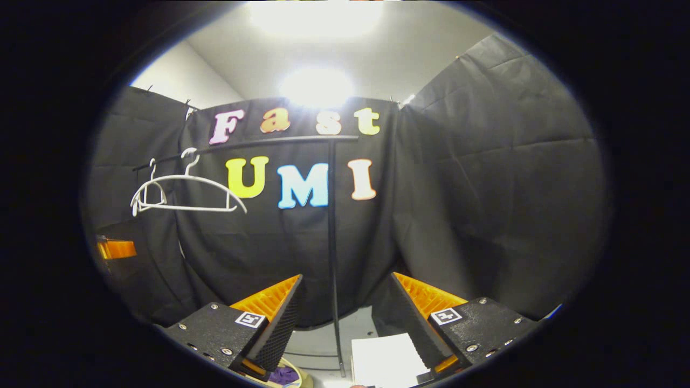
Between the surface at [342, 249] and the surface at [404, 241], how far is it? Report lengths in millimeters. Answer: 420 millimeters
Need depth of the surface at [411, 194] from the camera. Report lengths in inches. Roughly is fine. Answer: 42 inches
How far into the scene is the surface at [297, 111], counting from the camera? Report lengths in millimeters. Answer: 1103 millimeters
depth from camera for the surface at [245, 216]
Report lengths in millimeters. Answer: 987 millimeters
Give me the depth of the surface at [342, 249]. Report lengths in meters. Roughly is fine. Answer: 1.12 meters
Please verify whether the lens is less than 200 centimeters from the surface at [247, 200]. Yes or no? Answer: Yes
